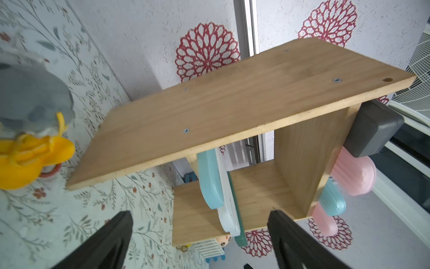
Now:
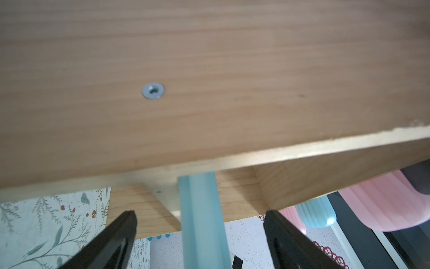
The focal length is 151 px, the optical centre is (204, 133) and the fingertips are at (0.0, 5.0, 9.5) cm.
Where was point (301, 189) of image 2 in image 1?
[311, 183]
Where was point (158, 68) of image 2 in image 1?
[187, 125]
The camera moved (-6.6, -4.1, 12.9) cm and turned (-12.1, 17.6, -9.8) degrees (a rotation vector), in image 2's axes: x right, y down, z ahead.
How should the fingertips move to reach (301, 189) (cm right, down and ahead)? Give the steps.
In image 1: (311, 183)
Lens distortion: small
Corrected for the turn = (311, 183) rotated by (12.1, -17.6, 9.8) degrees = (244, 156)
Disparity in x = 244 - 301 = -57 px
Pixels from centre = 244 - 204 = 40 px
Depth = (focal length · move right - pixels from centre · move ahead) / disparity = (151 · (-6.6) - 40 · 12.9) / (-57) = (-996.6 - 516) / (-57) = -1512.6 / (-57) = 26.5 cm
Right of the camera ≈ 17.1 cm
Down from the camera ≈ 9.3 cm
From the fingertips = (right, down, depth) - fingertips = (17.1, 9.3, 26.5) - (0.0, 5.0, 9.5) = (17.1, 4.3, 17.0) cm
Between the fingers? no
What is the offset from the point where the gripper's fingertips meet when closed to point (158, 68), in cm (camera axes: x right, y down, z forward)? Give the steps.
In image 1: (187, 125)
Lens distortion: small, but non-square pixels can throw off triangulation
Depth ≈ 7.6 cm
Right of the camera ≈ -2.3 cm
Down from the camera ≈ -3.0 cm
From the fingertips = (right, down, depth) - fingertips = (-2.3, -3.0, 7.6) - (0.0, 5.0, 9.5) = (-2.3, -8.0, -1.9) cm
Between the fingers? no
